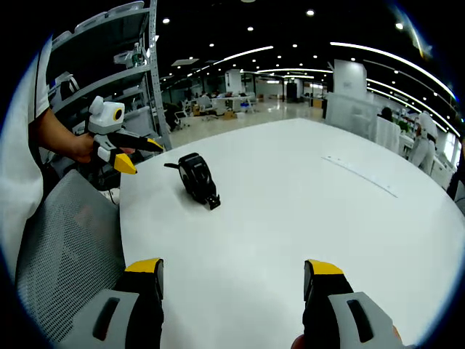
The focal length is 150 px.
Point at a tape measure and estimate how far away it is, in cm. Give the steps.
Pixel: (197, 175)
Edge pixels: (180, 158), (220, 204)
Apparent size = √((220 − 180)² + (204 − 158)²) = 61 px
True size ≈ 12.5 cm
Depth = focal length × true size ÷ apparent size = 150 × 12.5 ÷ 61 = 30.7 cm
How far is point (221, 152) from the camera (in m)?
0.514
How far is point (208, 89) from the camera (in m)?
5.292
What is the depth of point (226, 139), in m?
0.637
